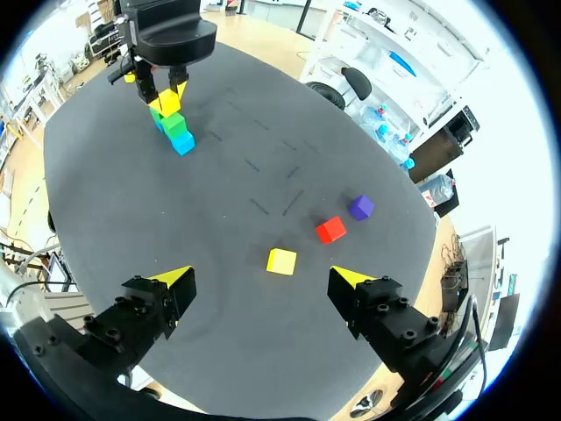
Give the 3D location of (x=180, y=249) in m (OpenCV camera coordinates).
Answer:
(-0.125, 0.065, 0.238)

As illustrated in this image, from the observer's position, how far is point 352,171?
345mm

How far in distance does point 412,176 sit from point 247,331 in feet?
5.981

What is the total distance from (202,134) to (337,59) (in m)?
1.665

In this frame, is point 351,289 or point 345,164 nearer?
point 351,289

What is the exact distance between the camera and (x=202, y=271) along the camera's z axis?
0.235 meters

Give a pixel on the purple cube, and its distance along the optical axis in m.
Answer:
(359, 208), 0.284 m

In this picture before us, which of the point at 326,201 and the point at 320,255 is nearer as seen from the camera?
the point at 320,255

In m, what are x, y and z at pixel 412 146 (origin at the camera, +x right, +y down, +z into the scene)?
(1.084, -0.429, 1.032)

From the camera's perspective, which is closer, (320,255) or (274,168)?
(320,255)

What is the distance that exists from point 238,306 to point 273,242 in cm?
10.7

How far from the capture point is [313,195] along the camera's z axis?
308 millimetres

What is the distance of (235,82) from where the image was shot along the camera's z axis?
37.1 cm

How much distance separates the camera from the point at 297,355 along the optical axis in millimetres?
215

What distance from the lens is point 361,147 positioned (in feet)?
1.236

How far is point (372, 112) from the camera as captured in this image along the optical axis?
104.2cm

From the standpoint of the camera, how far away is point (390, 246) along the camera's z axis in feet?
1.015

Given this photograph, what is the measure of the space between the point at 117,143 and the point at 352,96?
1.422 m
